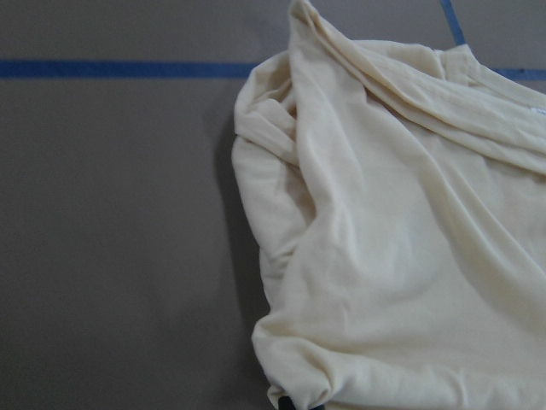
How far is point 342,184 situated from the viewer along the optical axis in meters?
0.212

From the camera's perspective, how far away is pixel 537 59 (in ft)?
1.062

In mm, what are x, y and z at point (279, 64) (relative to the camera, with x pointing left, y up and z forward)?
(-3, 81, 226)

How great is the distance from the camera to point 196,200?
0.203 meters

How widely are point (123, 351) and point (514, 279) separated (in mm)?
219

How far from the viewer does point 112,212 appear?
0.621 feet

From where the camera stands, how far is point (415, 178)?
9.24 inches

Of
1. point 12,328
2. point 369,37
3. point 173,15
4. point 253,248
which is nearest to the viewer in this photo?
point 12,328

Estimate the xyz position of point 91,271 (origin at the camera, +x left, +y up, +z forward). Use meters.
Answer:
(0.082, -0.029, 0.180)

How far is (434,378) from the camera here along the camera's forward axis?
201mm

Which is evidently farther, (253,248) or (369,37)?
(369,37)

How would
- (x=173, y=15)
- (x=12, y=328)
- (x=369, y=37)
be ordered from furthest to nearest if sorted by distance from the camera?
(x=369, y=37) → (x=173, y=15) → (x=12, y=328)

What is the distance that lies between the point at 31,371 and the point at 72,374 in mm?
16

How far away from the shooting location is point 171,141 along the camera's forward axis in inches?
8.15

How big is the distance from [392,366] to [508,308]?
0.302ft

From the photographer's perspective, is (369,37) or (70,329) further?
(369,37)

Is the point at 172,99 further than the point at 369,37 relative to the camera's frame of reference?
No

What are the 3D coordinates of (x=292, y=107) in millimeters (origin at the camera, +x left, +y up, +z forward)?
(-10, 55, 218)

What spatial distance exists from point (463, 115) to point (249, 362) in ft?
0.663

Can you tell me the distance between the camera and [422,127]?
0.253m

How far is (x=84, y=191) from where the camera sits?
0.188m

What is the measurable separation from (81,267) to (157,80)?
0.343 ft

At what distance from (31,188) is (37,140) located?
0.024 metres
